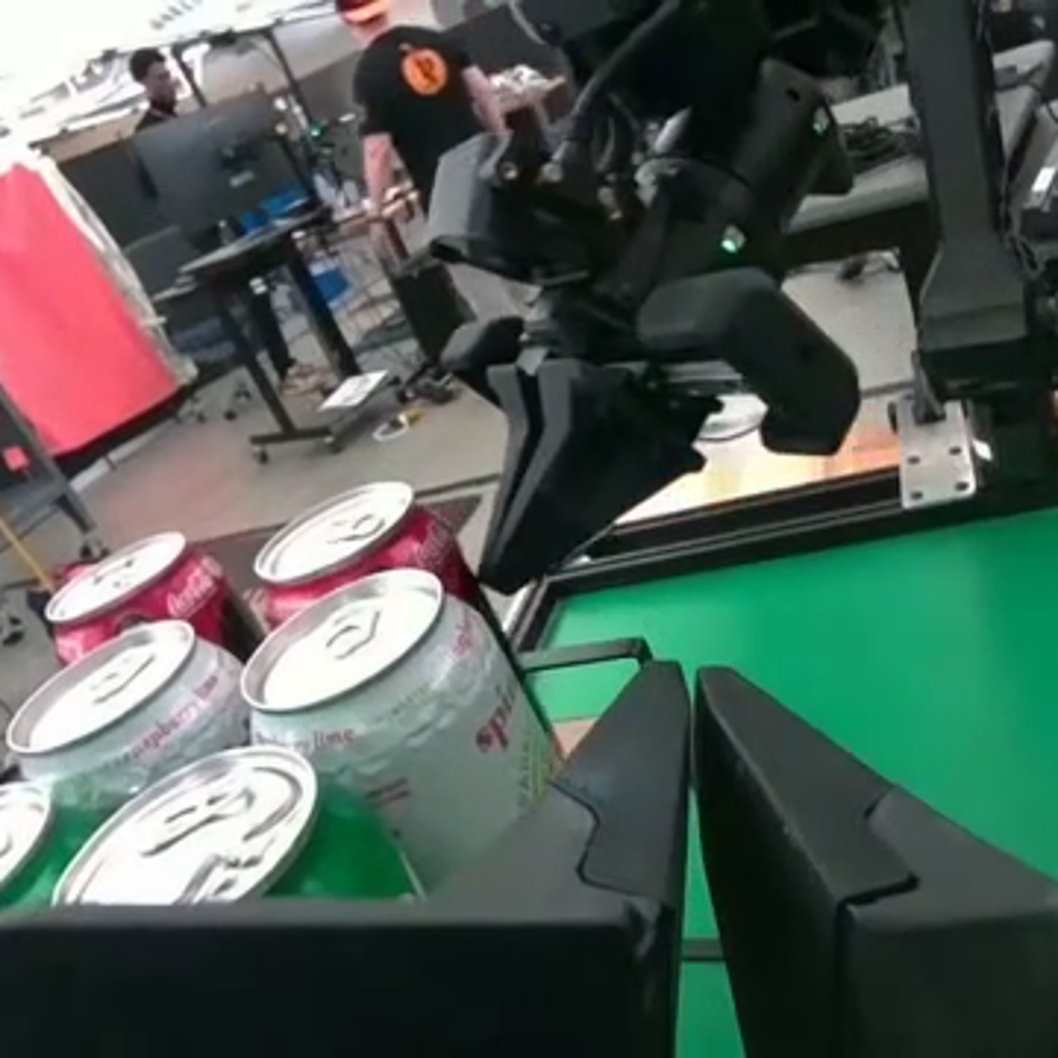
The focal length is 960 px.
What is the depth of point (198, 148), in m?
3.66
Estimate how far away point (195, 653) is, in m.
0.26
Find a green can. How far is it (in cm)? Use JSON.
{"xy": [245, 833], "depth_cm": 17.3}
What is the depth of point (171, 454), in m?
5.12
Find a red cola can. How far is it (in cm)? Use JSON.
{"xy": [160, 583], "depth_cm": 32.2}
